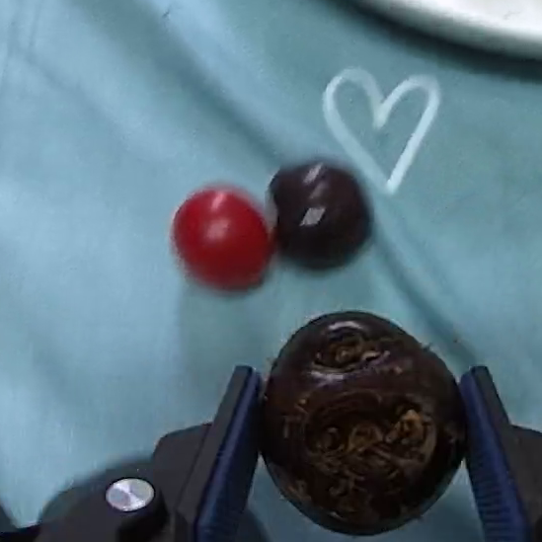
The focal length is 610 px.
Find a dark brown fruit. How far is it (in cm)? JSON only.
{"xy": [361, 421], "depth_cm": 10.3}
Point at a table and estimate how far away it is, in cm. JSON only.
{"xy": [14, 16], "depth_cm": 23.1}
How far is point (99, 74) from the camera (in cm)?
22.1
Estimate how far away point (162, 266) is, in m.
0.19
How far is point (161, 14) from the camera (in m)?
0.23
